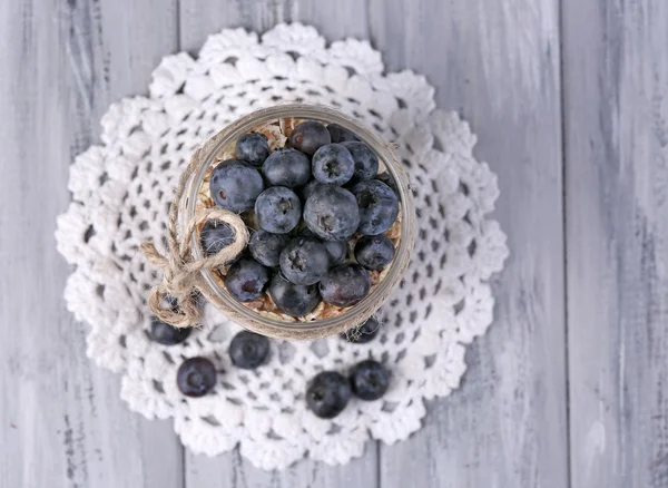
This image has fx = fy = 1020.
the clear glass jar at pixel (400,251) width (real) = 73 mm.
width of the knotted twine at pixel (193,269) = 72 mm.
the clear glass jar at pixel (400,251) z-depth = 321 mm.
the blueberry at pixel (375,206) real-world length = 16 mm.
